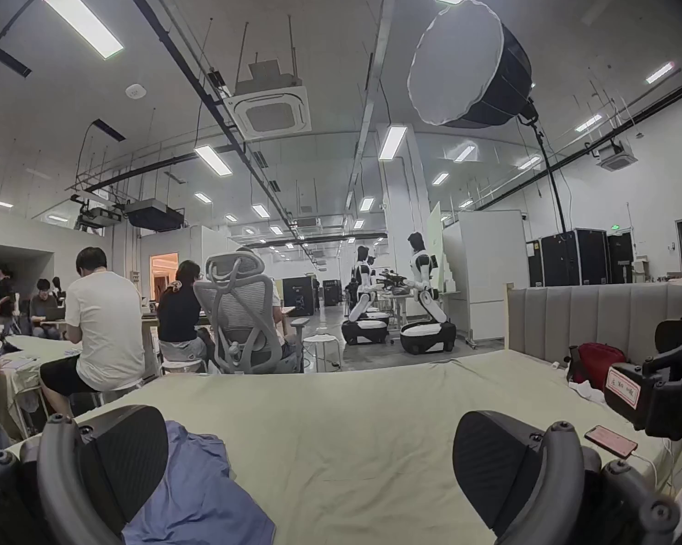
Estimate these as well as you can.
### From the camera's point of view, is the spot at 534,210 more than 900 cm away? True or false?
False

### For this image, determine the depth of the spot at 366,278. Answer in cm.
Roughly 399.6 cm.

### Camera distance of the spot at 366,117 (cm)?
452.5 cm or so.

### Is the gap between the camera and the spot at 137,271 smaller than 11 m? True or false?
True

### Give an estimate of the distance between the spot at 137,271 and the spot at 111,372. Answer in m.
About 6.996 m, straight-line.

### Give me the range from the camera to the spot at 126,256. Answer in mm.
Close to 5730 mm.

